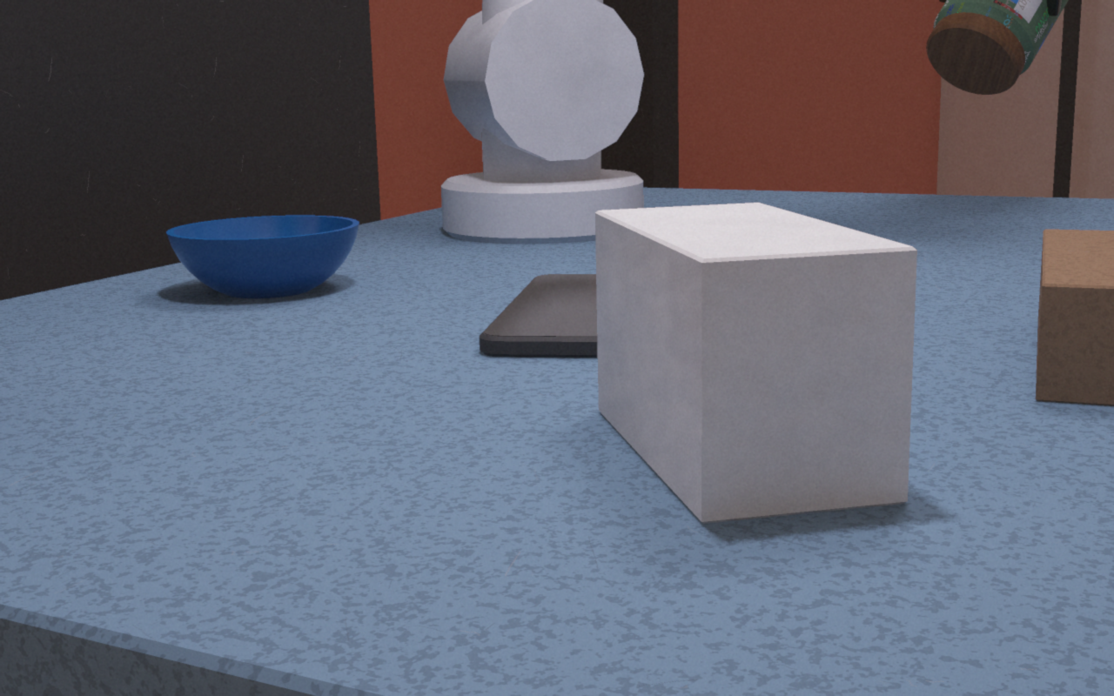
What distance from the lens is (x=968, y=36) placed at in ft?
2.875

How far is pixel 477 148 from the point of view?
10.670 ft

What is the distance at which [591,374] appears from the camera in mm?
451

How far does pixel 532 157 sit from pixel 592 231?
0.060 meters

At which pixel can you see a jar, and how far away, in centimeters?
(988, 42), 87.0 centimeters

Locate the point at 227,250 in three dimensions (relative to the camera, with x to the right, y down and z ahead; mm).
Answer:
(-151, -45, 585)

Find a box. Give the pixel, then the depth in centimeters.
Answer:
[757, 357], 29.7 centimeters

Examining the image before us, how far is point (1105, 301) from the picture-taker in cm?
38.8

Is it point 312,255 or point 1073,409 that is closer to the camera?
point 1073,409

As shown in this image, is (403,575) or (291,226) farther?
(291,226)

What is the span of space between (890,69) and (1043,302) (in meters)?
3.827

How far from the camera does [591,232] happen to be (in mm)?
777

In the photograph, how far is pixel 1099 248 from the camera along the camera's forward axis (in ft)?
1.507

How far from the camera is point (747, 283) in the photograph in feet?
0.959

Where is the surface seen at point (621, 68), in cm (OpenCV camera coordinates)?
(3.9, -17.0, 77.3)

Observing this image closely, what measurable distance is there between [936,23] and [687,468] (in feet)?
2.279

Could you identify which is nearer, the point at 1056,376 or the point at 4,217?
the point at 1056,376

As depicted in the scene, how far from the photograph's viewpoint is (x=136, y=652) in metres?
0.249

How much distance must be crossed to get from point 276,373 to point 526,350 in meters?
0.092
